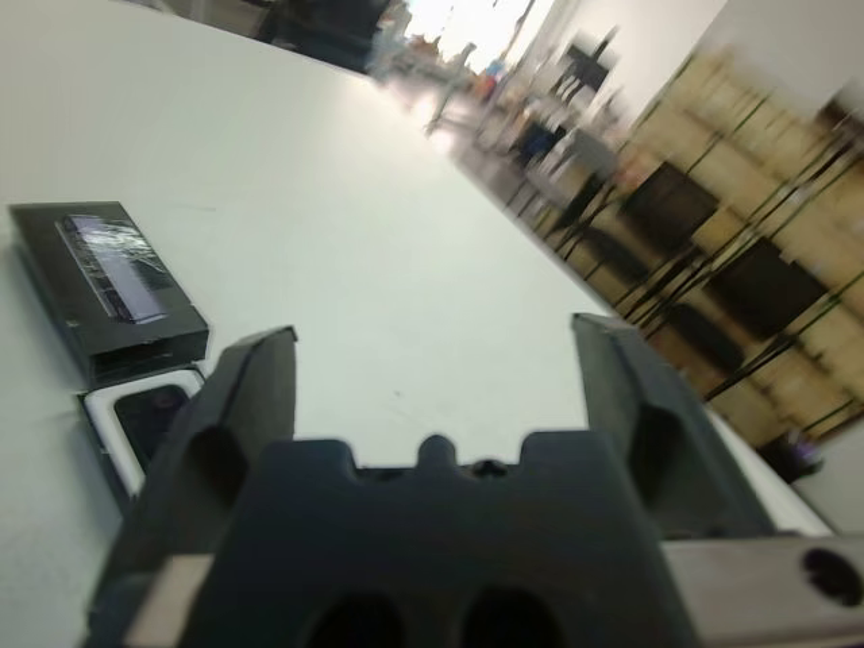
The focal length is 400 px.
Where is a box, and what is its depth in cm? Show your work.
Pixel: (127, 323)
Opposite edges: (50, 313), (155, 254)
Apparent span = √((155 - 50)² + (313 - 254)²) = 120 px
Real span ≈ 5.8 cm
Depth = focal length × real span / apparent span = 400 × 5.8 / 120 = 19.3 cm
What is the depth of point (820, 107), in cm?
210.3
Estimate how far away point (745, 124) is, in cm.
234.4
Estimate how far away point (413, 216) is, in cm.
49.8
